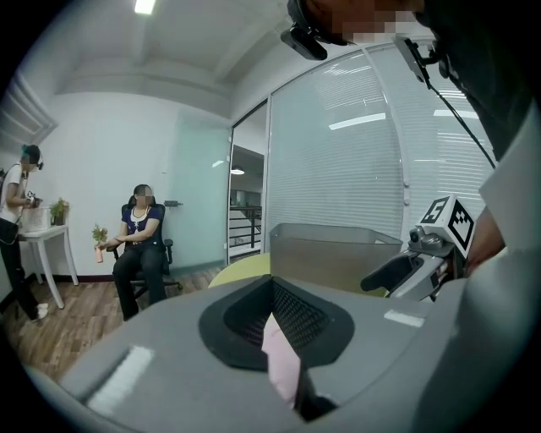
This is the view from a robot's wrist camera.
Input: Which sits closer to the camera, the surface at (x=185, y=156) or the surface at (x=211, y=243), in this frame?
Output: The surface at (x=185, y=156).
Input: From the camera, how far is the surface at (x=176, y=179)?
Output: Approx. 1.47 metres.
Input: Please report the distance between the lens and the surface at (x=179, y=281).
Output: Approx. 1.46 metres.
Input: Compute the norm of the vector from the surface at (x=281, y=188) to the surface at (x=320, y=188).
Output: Approx. 0.39 metres.
